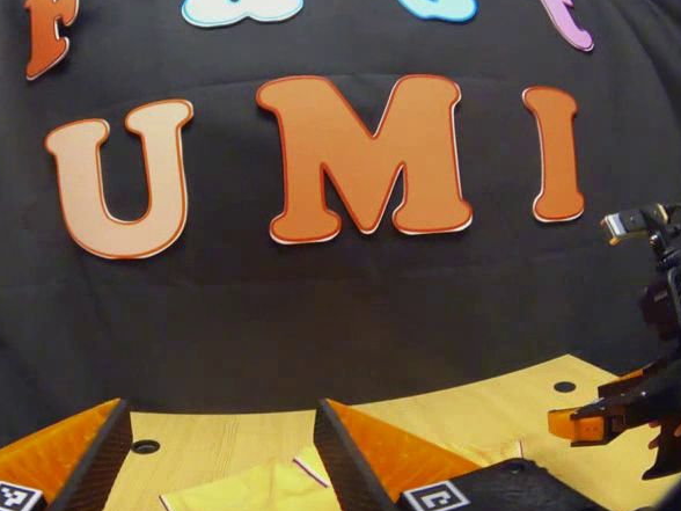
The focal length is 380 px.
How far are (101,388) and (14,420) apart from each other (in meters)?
0.237

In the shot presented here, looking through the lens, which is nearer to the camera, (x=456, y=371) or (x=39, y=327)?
(x=39, y=327)

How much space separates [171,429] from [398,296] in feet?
1.750

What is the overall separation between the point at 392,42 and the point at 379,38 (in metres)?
0.027

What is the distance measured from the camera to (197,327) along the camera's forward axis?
2.161ft

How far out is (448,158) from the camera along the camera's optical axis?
2.226ft

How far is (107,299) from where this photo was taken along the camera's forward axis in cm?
62.5

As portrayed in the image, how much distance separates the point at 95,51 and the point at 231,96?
34.5cm

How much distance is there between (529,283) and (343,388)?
1.540ft

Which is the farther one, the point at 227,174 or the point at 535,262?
the point at 535,262

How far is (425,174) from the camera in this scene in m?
0.676

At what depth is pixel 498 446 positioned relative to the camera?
1.725ft

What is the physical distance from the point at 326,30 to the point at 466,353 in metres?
0.792

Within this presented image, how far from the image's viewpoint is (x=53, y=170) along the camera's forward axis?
584mm

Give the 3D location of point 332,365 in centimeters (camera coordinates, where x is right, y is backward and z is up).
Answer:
(-0.5, -70.7, -24.4)

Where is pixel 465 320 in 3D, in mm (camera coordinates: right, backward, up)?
(268, -739, -148)

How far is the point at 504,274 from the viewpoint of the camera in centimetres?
72.3

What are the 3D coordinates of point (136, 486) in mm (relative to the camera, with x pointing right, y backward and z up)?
(-280, -413, -425)

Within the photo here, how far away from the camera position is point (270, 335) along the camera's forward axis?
68.2 cm

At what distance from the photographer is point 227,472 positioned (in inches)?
19.31
